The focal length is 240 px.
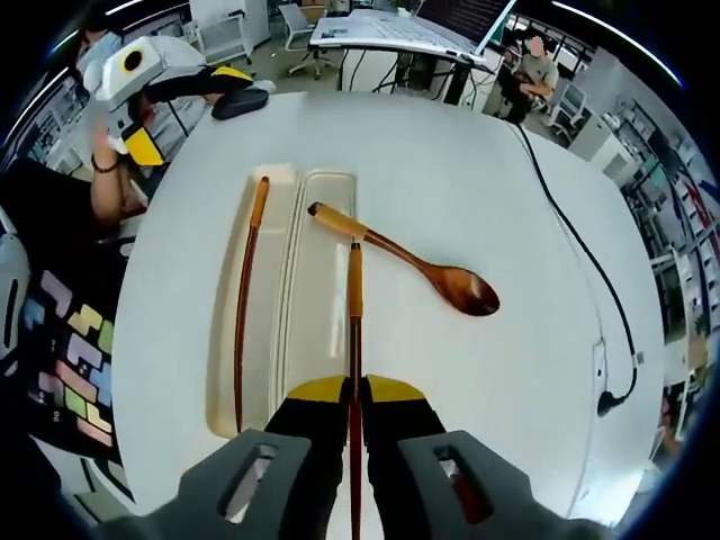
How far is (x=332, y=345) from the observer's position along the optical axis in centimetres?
16.7

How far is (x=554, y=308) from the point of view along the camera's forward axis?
0.629ft

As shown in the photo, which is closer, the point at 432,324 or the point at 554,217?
the point at 432,324

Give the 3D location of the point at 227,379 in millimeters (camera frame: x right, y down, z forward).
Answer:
(-99, 85, 148)

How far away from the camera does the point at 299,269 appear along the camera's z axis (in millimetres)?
189

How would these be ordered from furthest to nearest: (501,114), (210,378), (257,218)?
(501,114) → (257,218) → (210,378)

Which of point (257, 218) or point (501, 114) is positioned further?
point (501, 114)

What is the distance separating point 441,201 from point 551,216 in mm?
190

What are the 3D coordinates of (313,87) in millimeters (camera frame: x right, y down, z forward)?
(-391, -1630, 1635)

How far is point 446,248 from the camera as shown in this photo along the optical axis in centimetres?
20.8

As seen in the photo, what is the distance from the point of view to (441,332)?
177 mm

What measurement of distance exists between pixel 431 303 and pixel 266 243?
0.149 m

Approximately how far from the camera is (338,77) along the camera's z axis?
5.729ft

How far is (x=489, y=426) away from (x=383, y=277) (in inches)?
6.47

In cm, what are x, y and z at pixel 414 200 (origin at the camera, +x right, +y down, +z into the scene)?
(5.8, -6.9, 22.8)

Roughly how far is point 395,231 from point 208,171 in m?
0.232

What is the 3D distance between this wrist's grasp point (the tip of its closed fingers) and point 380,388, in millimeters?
39

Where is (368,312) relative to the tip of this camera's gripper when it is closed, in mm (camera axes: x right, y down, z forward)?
(-3, -22, 53)

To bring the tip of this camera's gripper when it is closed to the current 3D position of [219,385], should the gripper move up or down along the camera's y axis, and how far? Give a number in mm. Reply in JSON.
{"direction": "down", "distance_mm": 35}

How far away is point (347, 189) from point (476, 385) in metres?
0.215

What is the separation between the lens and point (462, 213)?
228 mm

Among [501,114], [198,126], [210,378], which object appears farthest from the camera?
[501,114]

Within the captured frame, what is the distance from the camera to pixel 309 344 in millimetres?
166

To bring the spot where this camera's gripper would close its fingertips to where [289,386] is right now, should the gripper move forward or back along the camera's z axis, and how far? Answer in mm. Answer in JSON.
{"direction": "forward", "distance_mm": 24}

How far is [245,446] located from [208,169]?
0.295m

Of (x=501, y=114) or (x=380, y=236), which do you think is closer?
(x=380, y=236)

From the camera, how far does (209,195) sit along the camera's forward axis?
0.215 m
